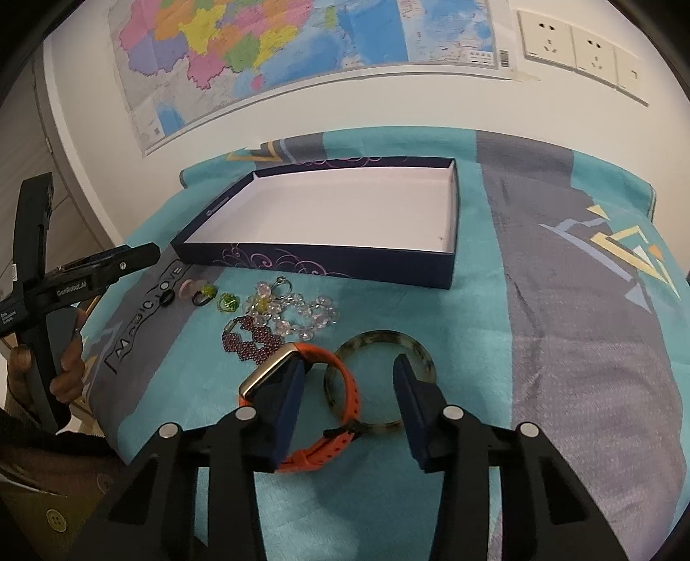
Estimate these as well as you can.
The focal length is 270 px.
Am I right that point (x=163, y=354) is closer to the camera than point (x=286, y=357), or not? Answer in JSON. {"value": false}
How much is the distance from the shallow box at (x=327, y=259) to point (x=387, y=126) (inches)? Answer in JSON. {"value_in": 12.4}
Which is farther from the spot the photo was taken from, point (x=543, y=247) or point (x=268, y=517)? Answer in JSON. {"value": "point (x=543, y=247)"}
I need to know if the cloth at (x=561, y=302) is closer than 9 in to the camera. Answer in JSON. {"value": true}
